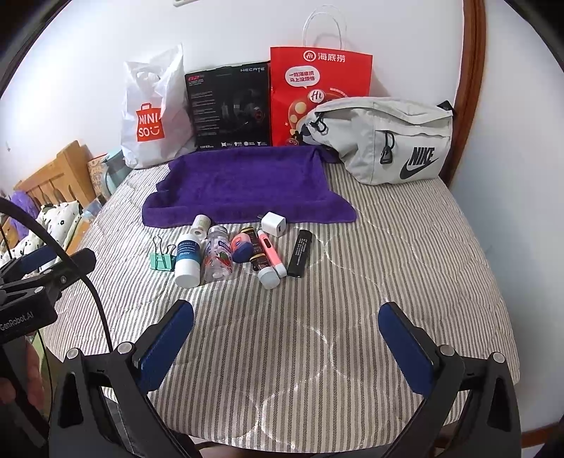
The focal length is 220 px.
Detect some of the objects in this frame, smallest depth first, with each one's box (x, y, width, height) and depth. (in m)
white bottle: [174, 234, 28, 55], 0.258 m
clear plastic bottle: [203, 225, 30, 58], 0.269 m
teal binder clip: [149, 236, 27, 36], 0.292 m
white power adapter: [261, 212, 25, 25], 0.322 m
white Nike bag: [296, 97, 156, 88], 0.352 m
red paper bag: [270, 47, 102, 99], 0.373 m
white plastic bag: [121, 45, 73, 124], 0.404 m
purple towel: [142, 147, 214, 81], 0.422 m
black headphone box: [185, 62, 86, 88], 0.444 m

